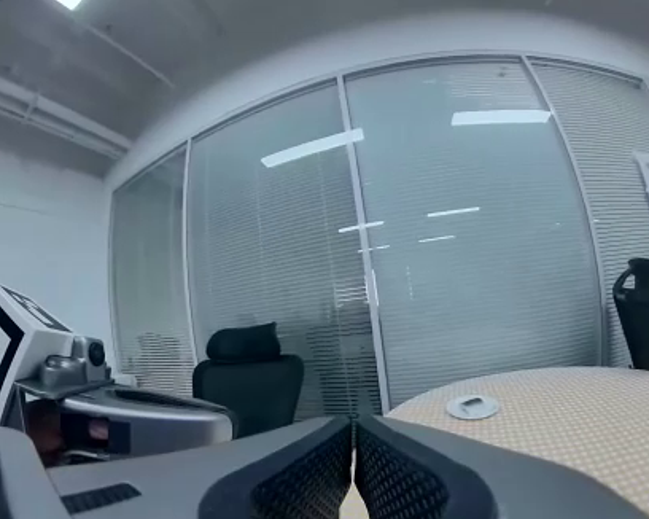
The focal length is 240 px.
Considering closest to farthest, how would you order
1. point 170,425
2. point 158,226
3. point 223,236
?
1. point 170,425
2. point 223,236
3. point 158,226

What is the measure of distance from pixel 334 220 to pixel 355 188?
6.98 inches

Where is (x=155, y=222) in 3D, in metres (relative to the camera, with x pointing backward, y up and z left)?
(-1.595, 0.297, 1.217)

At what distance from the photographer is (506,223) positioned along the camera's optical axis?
876 millimetres

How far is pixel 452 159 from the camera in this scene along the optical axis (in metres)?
0.995

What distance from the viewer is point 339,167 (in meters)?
1.171

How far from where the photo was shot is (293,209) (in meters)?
1.220

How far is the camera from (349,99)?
1.222 meters

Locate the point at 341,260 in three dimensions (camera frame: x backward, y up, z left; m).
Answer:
(-1.101, -0.003, -0.076)

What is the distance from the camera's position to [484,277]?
2.876 feet

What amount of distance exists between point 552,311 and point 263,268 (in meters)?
1.381

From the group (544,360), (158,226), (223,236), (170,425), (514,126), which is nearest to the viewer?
(170,425)

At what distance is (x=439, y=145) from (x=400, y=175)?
247mm

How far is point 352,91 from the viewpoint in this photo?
4.020 feet

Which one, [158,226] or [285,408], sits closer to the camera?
[285,408]

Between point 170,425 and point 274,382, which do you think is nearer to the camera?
point 170,425

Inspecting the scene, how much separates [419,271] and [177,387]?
162.7 centimetres

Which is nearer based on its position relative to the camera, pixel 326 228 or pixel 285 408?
pixel 285 408

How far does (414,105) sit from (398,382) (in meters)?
1.348

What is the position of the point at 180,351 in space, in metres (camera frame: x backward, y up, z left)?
(-1.353, -0.545, 0.924)

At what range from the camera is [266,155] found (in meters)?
1.331

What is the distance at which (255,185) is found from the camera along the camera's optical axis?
1.322 metres

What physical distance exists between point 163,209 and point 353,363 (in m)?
1.627
